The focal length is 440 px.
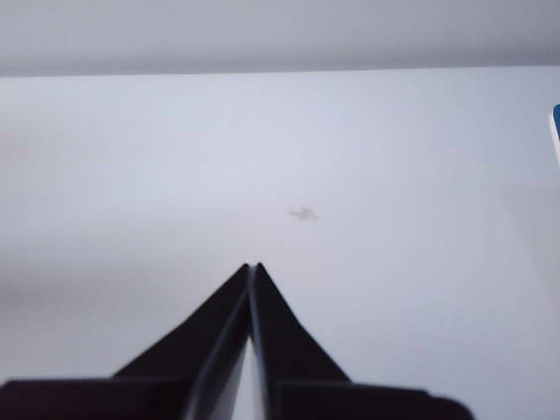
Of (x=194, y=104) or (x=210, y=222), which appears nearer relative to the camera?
(x=210, y=222)

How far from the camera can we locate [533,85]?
1.689ft

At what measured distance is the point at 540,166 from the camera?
0.416 m

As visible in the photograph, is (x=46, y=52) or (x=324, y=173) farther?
(x=46, y=52)

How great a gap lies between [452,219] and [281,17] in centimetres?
30.6

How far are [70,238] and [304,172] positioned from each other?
21.7cm

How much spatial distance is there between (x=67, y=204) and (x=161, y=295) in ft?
0.477

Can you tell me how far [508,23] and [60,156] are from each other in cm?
51.2

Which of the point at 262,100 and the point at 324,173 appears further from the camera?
the point at 262,100

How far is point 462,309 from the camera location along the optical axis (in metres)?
0.318

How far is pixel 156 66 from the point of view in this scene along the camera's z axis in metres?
0.563

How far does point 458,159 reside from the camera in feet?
1.403

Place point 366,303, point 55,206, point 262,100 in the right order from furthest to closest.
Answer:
point 262,100 > point 55,206 > point 366,303

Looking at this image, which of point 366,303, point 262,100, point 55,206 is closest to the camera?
point 366,303

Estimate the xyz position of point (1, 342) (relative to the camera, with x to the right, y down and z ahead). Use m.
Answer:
(-0.198, 0.094, 0.317)

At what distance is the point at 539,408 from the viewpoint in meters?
0.273

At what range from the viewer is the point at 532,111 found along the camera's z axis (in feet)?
1.574

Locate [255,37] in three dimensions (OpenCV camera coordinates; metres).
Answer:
(-0.030, -0.207, 0.531)

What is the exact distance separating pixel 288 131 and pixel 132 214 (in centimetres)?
18.3

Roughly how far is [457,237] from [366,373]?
5.49 inches

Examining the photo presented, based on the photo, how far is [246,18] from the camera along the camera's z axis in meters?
0.516

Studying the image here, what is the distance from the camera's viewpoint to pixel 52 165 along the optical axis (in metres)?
0.449

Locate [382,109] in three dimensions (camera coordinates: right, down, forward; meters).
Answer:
(0.114, -0.112, 0.495)
